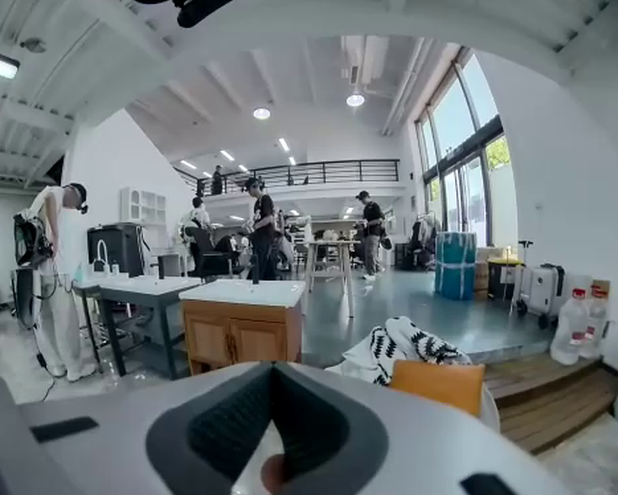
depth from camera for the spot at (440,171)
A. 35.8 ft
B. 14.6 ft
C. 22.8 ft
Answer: B.
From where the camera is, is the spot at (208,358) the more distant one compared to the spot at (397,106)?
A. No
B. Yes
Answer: A.
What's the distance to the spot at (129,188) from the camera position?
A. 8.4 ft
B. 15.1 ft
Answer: A.
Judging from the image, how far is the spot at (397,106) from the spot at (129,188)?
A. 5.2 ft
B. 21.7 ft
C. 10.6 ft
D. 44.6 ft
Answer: B.
